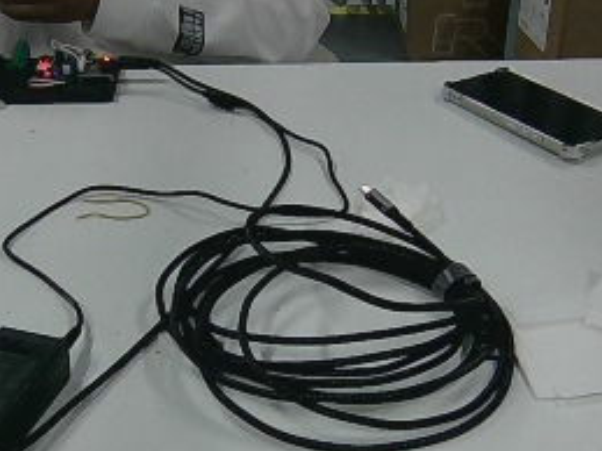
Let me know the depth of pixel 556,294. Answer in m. The depth is 0.717 m.
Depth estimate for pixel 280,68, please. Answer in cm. I'd estimate 104.5 cm.
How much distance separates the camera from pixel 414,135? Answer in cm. Approximately 92.1 cm.
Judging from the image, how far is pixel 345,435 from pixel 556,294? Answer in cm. Roughly 20.1 cm.
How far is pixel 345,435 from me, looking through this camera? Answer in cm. Close to 59.4 cm.
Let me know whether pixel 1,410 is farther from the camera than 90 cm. no
